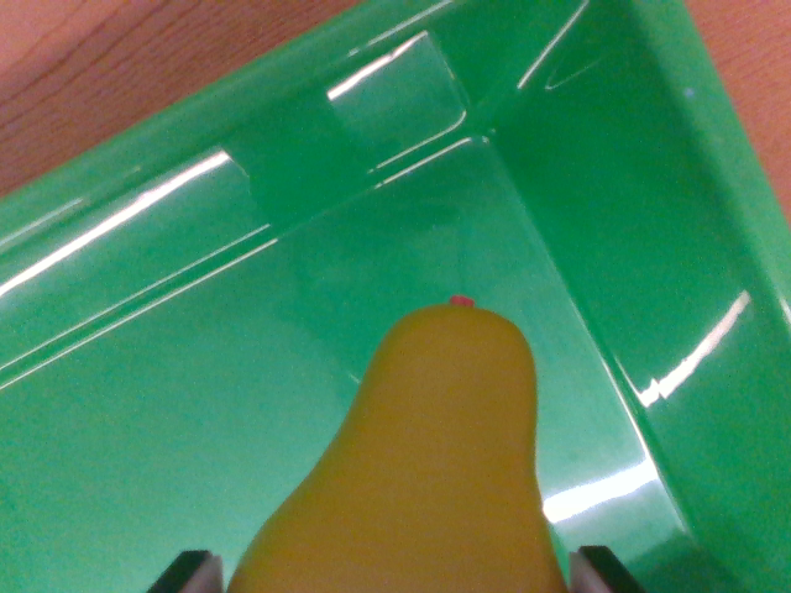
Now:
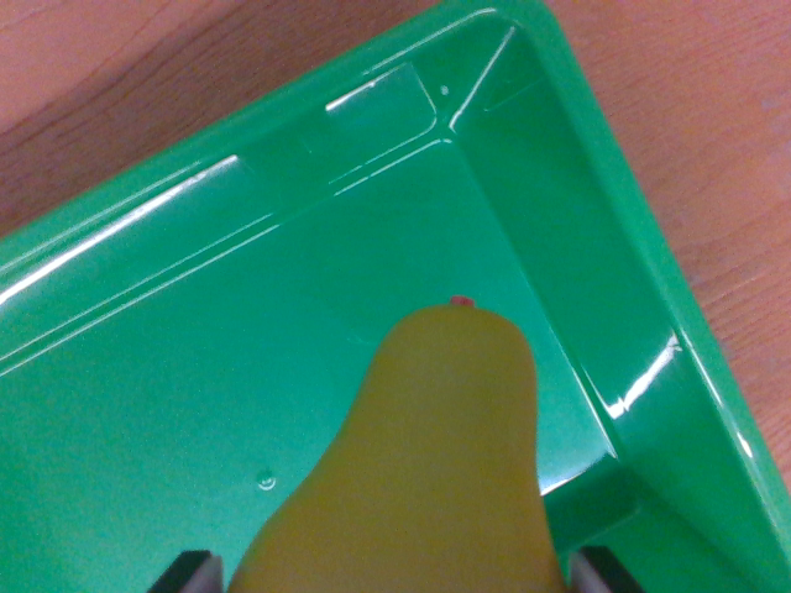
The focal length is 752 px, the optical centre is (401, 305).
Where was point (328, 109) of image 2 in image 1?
[329, 97]
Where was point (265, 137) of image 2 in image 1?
[236, 135]
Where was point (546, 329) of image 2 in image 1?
[603, 373]
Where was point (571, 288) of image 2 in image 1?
[646, 330]
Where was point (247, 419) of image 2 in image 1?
[228, 487]
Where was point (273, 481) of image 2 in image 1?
hidden
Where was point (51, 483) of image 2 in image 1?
out of view
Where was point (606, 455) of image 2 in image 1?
[675, 528]
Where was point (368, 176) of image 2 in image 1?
[382, 182]
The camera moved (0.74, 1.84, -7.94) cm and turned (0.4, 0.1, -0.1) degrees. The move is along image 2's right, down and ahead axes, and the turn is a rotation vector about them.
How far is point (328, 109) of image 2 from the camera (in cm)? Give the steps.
In image 1: (329, 97)
Lens distortion: small
Corrected for the turn = (329, 97) rotated by (-0.4, -0.1, 0.1) degrees = (328, 102)
Disparity in y = 102 - 109 = -7 px, too small to triangulate
Depth ≈ 26.4 cm
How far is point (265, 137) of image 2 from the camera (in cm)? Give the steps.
In image 1: (236, 135)
Lens distortion: small
Corrected for the turn = (236, 135) rotated by (-0.4, -0.1, 0.1) degrees = (235, 140)
Disparity in x = 235 - 265 = -30 px
Pixels from centre = 235 - 401 = -166 px
Depth = (focal length × move right - pixels from centre × move ahead) / disparity = (752 × 0.74 - (-166) × (-7.94)) / (-30) = (556.48 - 1318.04) / (-30) = -761.56 / (-30) = 25.4 cm
